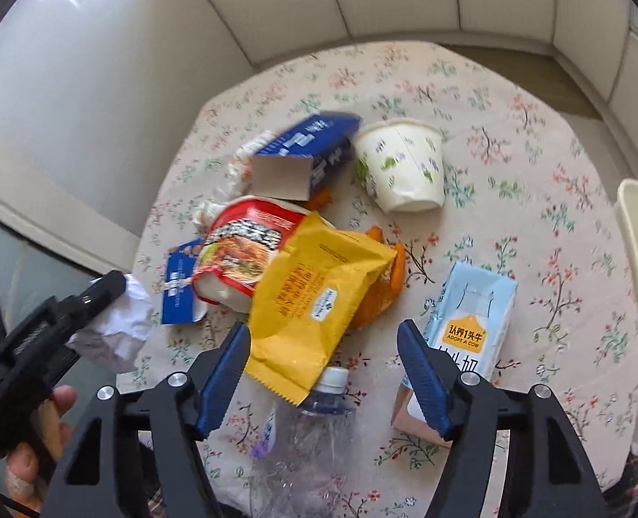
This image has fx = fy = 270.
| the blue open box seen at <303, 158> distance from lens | 18.4 cm |
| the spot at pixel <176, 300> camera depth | 25.2 cm |
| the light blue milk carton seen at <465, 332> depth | 14.7 cm |
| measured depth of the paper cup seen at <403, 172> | 19.8 cm |
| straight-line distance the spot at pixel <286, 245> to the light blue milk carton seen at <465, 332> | 13.8 cm |
